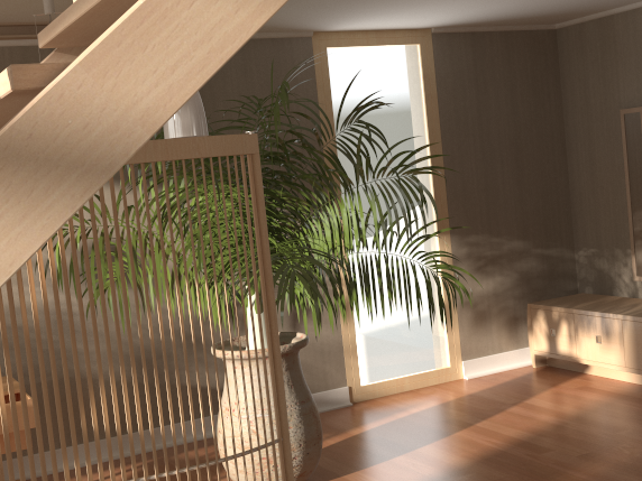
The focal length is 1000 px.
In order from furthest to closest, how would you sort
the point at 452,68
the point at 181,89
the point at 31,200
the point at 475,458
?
1. the point at 452,68
2. the point at 475,458
3. the point at 181,89
4. the point at 31,200

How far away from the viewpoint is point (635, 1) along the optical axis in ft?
20.7

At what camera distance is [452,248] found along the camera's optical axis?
267 inches

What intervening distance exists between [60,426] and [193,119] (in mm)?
1198

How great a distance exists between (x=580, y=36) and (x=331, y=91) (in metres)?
1.90

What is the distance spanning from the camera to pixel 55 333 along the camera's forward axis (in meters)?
5.63

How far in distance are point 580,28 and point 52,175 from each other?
632 centimetres

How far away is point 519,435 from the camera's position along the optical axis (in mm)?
5340

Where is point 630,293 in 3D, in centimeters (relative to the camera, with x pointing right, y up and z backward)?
(213, -36, -679)

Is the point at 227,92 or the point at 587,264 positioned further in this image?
the point at 587,264

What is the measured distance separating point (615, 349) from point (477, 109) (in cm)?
189

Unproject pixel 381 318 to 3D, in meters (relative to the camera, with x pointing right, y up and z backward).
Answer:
(0.40, -0.52, -6.57)

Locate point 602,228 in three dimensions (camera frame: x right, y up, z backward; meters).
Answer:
(1.99, 0.09, -6.97)

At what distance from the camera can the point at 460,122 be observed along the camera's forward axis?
6.80m

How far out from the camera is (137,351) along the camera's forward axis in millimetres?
5837

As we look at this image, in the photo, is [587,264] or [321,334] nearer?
[321,334]

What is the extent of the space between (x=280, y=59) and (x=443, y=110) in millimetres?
1238

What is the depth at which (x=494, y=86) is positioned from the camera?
6.92 meters

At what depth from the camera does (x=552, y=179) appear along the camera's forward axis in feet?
23.5

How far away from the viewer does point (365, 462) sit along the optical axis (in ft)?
16.9

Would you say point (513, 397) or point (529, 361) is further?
point (529, 361)

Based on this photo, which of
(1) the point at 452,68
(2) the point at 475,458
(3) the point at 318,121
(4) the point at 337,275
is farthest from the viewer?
(1) the point at 452,68

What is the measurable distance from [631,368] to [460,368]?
122cm
